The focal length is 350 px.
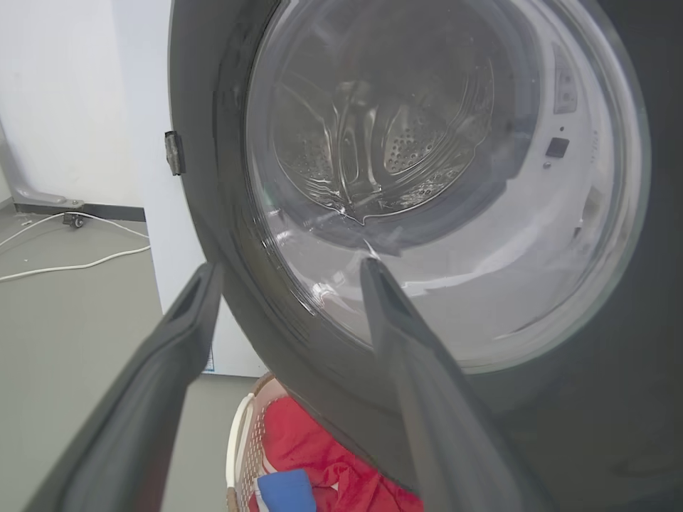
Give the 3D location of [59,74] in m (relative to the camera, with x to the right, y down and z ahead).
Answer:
(-0.732, -0.475, 0.804)

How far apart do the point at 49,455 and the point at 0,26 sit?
99.6 centimetres

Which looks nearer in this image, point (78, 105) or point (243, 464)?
point (243, 464)

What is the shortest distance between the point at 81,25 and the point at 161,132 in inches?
27.88

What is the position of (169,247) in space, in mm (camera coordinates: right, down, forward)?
(-238, -12, 461)

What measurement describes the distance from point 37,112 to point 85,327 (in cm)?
64.4

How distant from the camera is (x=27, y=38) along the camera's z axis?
0.749 meters

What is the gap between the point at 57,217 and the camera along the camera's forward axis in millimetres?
1014

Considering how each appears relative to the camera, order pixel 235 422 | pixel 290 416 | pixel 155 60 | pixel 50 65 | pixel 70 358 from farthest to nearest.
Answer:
pixel 50 65 > pixel 70 358 > pixel 290 416 > pixel 235 422 > pixel 155 60

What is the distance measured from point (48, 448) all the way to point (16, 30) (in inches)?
37.92

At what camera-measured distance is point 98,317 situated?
2.373ft

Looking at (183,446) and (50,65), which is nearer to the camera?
(183,446)

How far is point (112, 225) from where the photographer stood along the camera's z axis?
103.0cm

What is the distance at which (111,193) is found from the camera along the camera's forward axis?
1008mm

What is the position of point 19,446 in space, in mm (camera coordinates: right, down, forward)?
(-503, 301, 486)

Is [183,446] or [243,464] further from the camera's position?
[183,446]

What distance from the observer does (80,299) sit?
0.763 metres

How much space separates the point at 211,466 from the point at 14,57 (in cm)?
108.2

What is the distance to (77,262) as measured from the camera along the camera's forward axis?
34.07 inches

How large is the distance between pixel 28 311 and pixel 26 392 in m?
0.237

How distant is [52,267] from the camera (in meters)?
0.839

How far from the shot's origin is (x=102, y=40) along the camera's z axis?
76.5 cm

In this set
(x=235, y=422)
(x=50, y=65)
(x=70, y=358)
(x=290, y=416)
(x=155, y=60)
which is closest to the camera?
(x=155, y=60)
